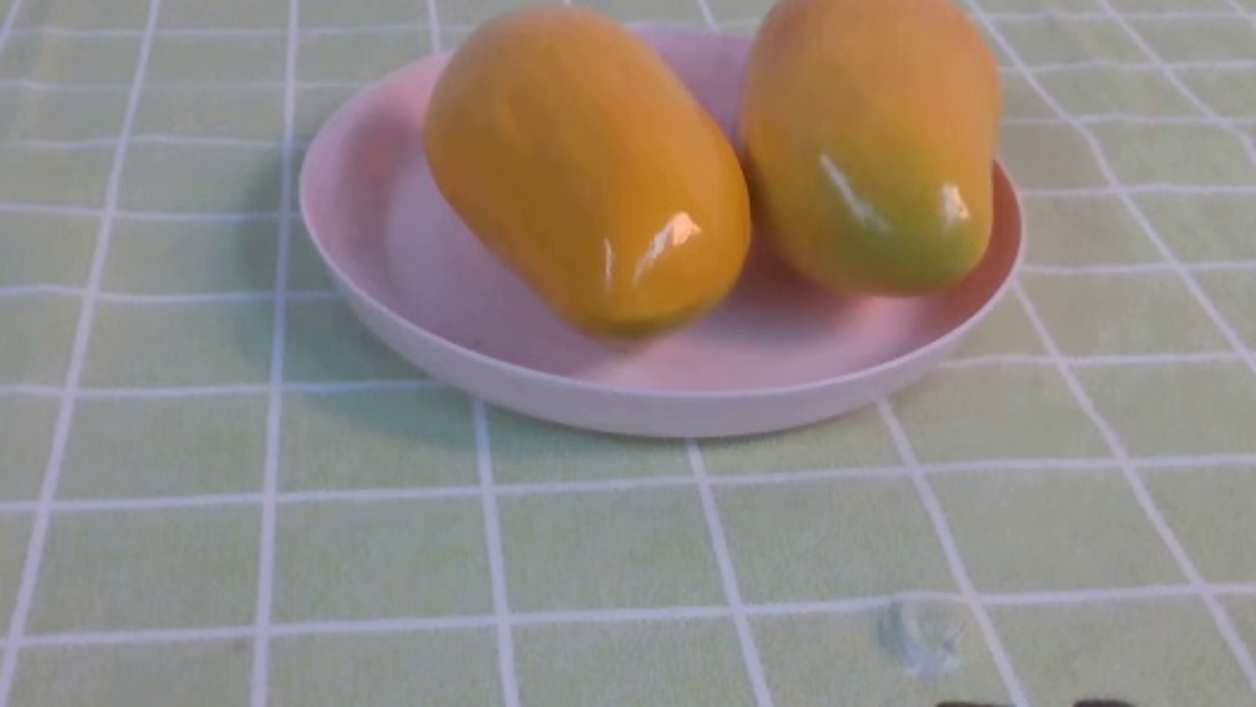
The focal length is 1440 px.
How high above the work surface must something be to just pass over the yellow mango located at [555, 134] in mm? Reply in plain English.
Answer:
Its top is 59 millimetres up.
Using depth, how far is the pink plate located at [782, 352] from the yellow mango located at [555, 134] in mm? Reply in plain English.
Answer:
It comes to 77 millimetres.
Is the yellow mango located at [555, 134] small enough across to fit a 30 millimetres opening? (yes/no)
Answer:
no
